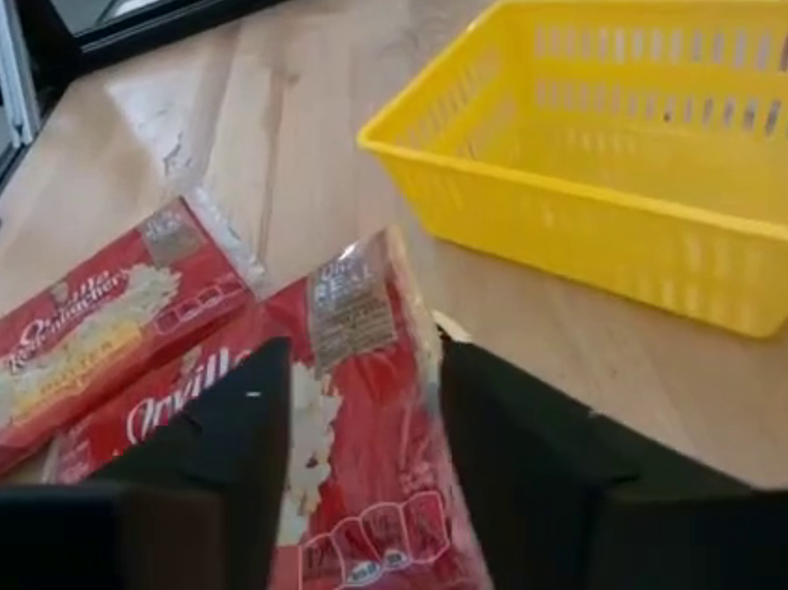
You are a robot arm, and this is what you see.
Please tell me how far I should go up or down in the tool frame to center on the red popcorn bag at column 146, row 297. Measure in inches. down by 2.3 in
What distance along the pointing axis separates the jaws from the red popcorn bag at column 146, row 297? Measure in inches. 6.2 in
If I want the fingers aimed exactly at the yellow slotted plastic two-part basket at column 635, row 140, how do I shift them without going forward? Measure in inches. right by 5.1 in, up by 0.5 in
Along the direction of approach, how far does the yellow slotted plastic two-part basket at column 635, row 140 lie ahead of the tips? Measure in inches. 6.2 in
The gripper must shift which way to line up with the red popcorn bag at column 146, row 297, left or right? left
